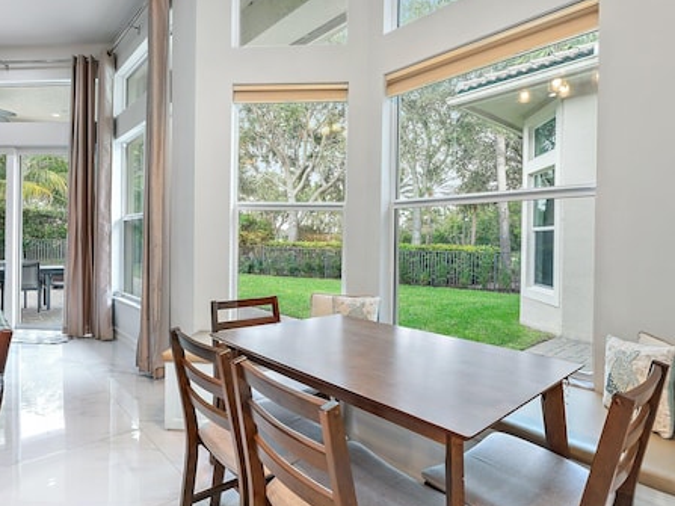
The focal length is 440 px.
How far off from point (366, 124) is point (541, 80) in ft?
3.77

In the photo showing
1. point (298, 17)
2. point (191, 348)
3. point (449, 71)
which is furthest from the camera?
point (298, 17)

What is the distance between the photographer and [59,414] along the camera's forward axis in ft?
9.24

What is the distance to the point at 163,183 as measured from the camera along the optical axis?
354 centimetres

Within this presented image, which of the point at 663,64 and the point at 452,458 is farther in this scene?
the point at 663,64

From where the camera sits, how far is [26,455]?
7.52 ft

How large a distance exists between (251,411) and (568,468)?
103 centimetres

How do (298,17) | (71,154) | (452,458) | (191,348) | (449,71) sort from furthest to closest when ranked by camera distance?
1. (71,154)
2. (298,17)
3. (449,71)
4. (191,348)
5. (452,458)

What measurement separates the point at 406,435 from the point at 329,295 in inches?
45.5

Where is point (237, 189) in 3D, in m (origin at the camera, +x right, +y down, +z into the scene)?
(-0.78, -0.50, 3.36)

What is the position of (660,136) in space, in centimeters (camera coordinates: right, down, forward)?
(137, -50, 194)

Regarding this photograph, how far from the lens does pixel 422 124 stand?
2985mm

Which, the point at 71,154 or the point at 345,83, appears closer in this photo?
the point at 345,83

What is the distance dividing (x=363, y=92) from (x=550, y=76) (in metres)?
1.23

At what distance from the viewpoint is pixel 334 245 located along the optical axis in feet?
10.8

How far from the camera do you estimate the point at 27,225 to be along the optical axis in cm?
514

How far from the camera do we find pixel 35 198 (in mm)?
5142

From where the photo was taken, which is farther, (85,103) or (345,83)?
(85,103)

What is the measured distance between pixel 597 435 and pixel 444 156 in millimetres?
1793

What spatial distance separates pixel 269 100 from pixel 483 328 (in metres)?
2.17

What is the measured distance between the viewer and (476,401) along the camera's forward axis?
1213 mm

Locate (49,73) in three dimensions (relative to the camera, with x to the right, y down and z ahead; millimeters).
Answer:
(-3417, -2129, 4948)

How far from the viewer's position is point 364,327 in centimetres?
214
